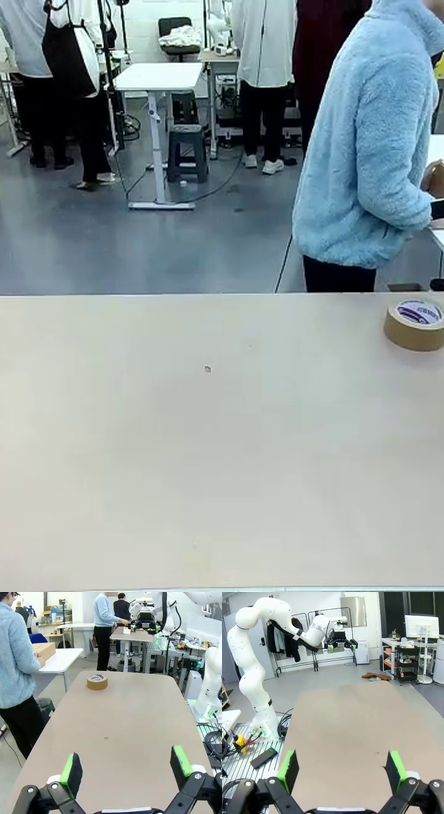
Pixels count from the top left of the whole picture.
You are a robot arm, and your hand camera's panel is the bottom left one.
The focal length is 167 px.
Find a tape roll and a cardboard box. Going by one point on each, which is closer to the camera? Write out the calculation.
Tape roll: at (97, 681), depth ≈ 83.1 cm
Cardboard box: at (43, 649), depth ≈ 121.5 cm
Depths: 83.1 < 121.5
Closer: tape roll
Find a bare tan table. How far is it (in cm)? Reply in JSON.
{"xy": [123, 721], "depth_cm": 64.2}
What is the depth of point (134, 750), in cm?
52.6
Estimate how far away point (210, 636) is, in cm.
201.9
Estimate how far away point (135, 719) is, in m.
0.659
